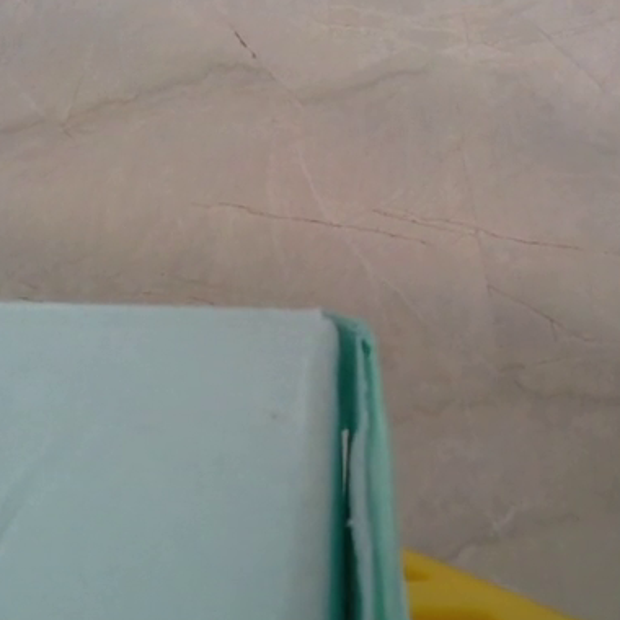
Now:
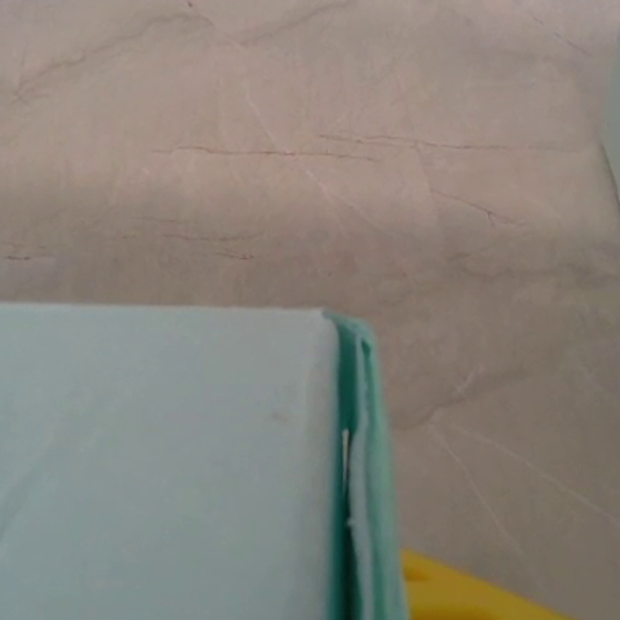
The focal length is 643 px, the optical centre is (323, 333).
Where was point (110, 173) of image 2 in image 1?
[142, 222]
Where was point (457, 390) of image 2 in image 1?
[494, 528]
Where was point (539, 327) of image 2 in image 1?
[598, 465]
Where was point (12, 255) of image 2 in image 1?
[26, 296]
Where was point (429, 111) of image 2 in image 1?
[496, 198]
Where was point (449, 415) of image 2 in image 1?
[481, 556]
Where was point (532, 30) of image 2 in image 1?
out of view
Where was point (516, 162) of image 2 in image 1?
[588, 267]
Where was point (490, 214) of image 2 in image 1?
[553, 323]
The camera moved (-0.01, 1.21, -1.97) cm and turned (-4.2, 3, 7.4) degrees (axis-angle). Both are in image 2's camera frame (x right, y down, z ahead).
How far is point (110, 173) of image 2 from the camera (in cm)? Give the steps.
Match in image 1: (142, 222)
Lens distortion: small
Without the rotation = (142, 222) rotated by (4.2, -3, -7.4) degrees = (86, 198)
Parallax in y = 198 - 173 = 25 px
Pixels from centre = 198 - 333 = -135 px
Depth = (focal length * move down - pixels from centre * move ahead) / parallax = (643 * 1.21 - (-135) * (-1.97)) / 25 = (778.03 - 265.95) / 25 = 512.08 / 25 = 20.5 cm
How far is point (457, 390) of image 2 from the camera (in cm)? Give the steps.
Match in image 1: (494, 528)
Lens distortion: small
Without the rotation = (494, 528) rotated by (4.2, -3, -7.4) degrees = (476, 455)
Parallax in y = 455 - 390 = 65 px
Pixels from centre = 455 - 333 = 122 px
Depth = (focal length * move down - pixels from centre * move ahead) / parallax = (643 * 1.21 - 122 * (-1.97)) / 65 = (778.03 - (-240.34)) / 65 = 1018.37 / 65 = 15.7 cm
